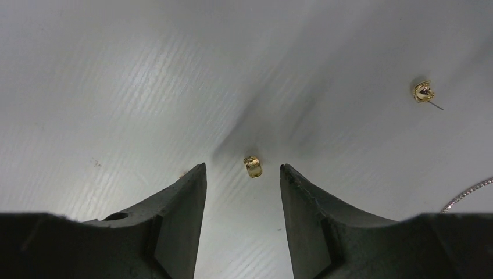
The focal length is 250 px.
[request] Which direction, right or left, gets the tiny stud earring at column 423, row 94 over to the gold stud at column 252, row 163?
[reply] left
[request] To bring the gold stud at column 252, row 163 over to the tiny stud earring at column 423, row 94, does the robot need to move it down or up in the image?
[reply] up
